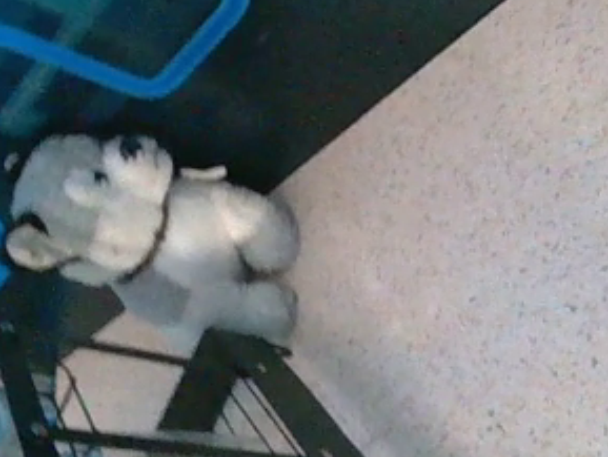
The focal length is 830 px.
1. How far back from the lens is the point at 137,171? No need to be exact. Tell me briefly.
Relative to the camera, the point at 137,171 sits at a depth of 58 centimeters.
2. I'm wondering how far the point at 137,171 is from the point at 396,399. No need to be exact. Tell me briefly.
The distance separating the point at 396,399 and the point at 137,171 is roughly 24 centimeters.
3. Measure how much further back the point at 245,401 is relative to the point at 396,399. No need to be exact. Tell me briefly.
The range offset of the point at 245,401 beyond the point at 396,399 is 10 centimeters.
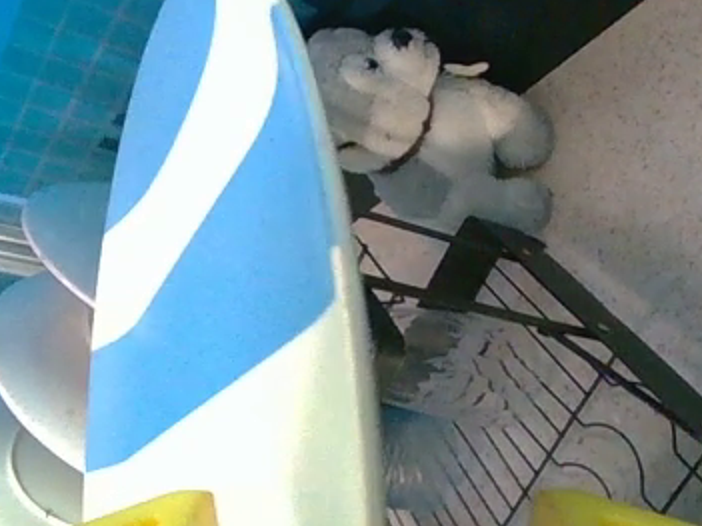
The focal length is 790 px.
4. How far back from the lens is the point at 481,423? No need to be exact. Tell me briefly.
Relative to the camera, the point at 481,423 sits at a depth of 62 centimeters.
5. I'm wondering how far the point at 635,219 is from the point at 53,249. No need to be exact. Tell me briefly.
The distance separating the point at 53,249 and the point at 635,219 is roughly 39 centimeters.
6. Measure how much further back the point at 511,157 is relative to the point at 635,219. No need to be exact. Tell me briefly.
The range offset of the point at 511,157 beyond the point at 635,219 is 9 centimeters.
